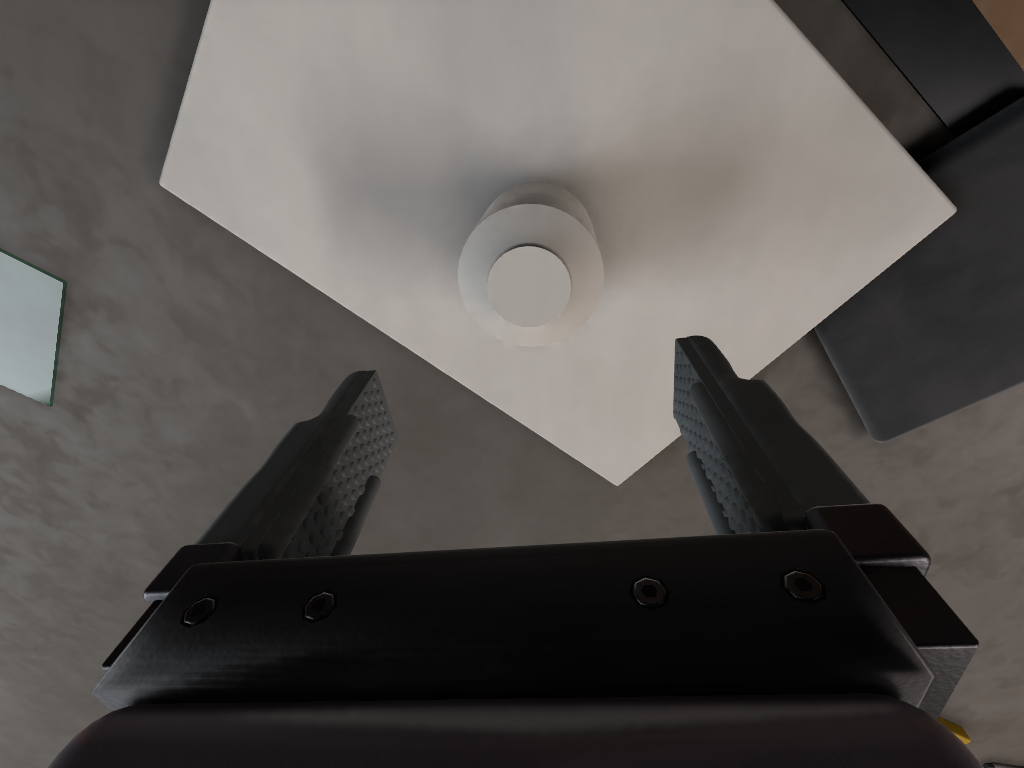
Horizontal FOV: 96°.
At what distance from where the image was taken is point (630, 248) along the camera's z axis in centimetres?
30.9

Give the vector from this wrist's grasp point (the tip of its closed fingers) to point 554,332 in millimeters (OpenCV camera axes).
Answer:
(19, -30, 98)

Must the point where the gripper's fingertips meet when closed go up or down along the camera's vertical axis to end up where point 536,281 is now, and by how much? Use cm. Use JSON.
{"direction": "up", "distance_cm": 5.3}

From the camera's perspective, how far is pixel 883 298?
1.046ft

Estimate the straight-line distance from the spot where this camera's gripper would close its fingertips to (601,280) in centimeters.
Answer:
10.9

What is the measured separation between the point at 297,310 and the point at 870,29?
0.413 metres

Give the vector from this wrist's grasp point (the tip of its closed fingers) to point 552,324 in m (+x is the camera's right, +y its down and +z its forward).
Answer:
(0.017, -0.034, 0.093)

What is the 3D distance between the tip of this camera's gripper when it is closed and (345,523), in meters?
0.067

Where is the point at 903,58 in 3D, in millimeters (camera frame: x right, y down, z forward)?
(226, -188, 267)

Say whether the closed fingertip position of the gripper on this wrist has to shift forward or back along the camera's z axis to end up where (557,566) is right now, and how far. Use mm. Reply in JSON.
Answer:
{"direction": "back", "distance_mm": 91}

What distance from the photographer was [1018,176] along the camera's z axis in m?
0.277

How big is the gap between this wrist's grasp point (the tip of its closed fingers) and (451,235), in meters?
0.197

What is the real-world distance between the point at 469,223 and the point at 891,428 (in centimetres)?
36.5

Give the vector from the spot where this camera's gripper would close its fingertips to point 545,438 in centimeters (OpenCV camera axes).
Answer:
(2.4, 4.4, 24.3)

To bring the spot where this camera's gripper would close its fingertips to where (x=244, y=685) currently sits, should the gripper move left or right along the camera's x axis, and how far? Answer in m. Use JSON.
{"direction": "left", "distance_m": 0.036}

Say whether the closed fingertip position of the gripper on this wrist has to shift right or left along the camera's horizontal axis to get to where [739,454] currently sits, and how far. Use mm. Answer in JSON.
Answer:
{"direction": "right", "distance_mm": 41}

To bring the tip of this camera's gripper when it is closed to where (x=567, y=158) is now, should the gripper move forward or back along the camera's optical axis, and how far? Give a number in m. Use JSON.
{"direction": "forward", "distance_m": 0.132}

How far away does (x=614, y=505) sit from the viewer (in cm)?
45.0

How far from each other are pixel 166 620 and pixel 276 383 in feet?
1.235

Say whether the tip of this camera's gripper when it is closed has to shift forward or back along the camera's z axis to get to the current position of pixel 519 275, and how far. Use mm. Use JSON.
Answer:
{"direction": "forward", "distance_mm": 74}
